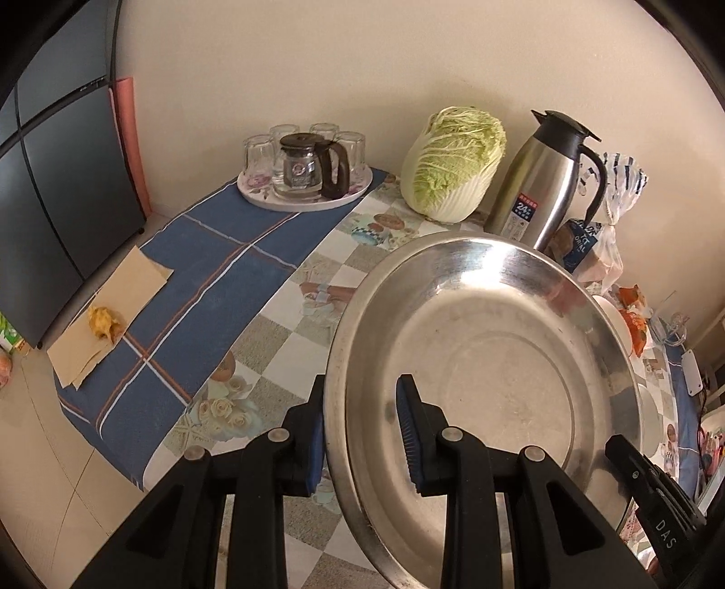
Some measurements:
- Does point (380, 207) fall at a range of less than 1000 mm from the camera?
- Yep.
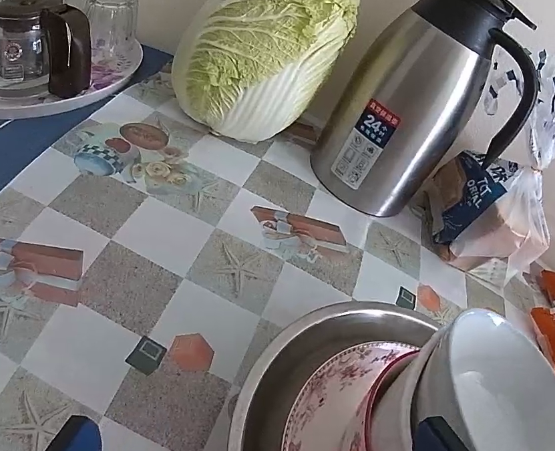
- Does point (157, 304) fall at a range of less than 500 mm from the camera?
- Yep.
